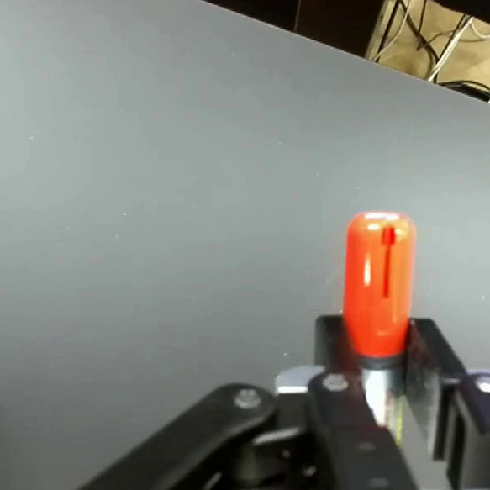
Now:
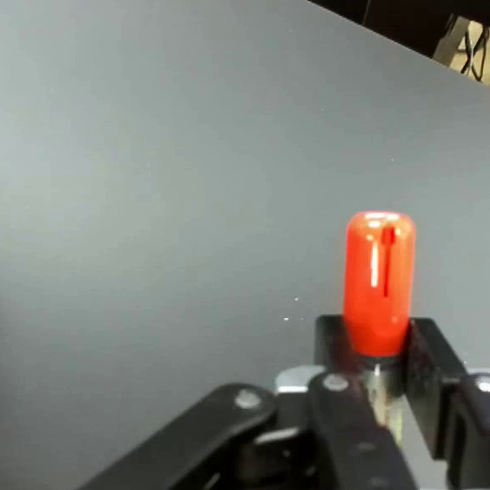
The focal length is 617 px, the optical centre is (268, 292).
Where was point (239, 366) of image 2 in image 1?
hidden
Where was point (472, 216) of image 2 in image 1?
[442, 234]
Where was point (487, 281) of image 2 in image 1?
[464, 301]
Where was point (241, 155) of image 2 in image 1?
[207, 208]
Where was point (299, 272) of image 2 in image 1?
[284, 324]
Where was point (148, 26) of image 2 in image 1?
[84, 76]
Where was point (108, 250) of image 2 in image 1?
[94, 336]
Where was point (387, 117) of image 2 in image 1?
[346, 140]
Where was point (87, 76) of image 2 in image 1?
[33, 146]
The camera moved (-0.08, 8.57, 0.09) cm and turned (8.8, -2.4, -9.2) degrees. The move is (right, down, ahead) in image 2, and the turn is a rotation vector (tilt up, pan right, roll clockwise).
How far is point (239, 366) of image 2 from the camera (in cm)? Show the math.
Same point in image 1: hidden, so can't triangulate
Estimated depth ≈ 32.1 cm
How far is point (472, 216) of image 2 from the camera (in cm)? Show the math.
Same point in image 1: (442, 234)
Lens distortion: small
Corrected for the turn = (442, 234) rotated by (-8.8, 2.4, 9.2) degrees = (470, 360)
Parallax in y = 360 − 216 = 144 px
Pixels from centre = 360 − 292 = 68 px
Depth = (focal length × move down − pixels from centre × move ahead) ÷ parallax = (617 × 8.57 − 68 × 0.09) ÷ 144 = (5287.69 − 6.12) ÷ 144 = 5281.57 ÷ 144 = 36.7 cm
